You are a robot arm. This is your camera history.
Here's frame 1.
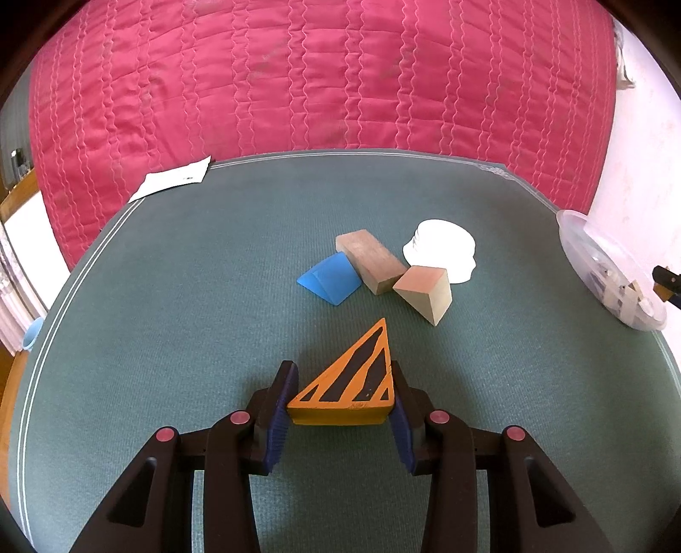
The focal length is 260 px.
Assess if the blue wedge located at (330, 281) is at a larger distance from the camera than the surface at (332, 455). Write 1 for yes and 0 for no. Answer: 1
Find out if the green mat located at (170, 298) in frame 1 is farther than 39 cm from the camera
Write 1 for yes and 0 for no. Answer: 0
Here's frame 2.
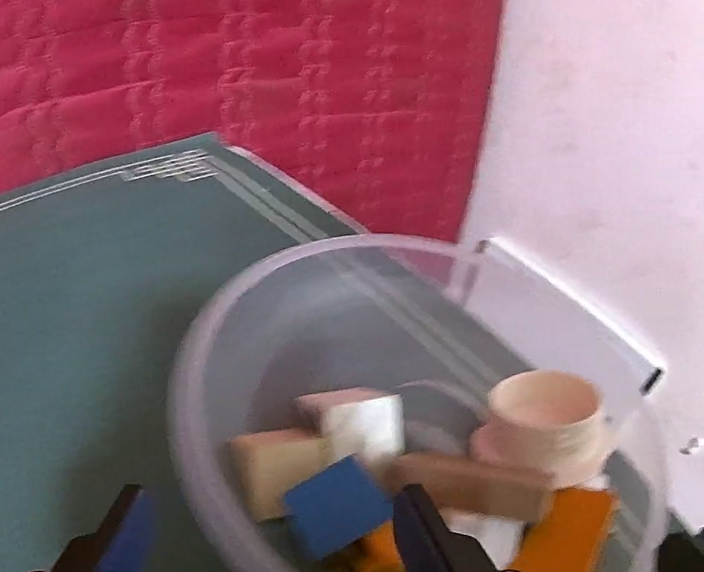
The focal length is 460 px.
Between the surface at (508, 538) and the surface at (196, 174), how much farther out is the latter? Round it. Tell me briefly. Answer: 25 cm more distance.
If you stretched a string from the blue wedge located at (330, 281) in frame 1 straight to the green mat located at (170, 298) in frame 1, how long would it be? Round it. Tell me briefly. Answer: Roughly 13 cm in a straight line.
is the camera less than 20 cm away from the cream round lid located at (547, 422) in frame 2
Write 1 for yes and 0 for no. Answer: 1
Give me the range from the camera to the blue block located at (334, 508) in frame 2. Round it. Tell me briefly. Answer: Maybe 13 cm.
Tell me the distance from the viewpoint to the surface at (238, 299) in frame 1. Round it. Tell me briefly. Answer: Somewhere near 18 cm.
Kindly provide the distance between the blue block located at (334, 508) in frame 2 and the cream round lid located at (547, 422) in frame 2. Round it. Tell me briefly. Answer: 9 cm or so.
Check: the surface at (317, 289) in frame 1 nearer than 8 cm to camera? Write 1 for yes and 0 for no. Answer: 0
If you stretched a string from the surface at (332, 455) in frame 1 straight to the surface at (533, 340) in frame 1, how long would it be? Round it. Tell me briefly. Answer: roughly 16 cm
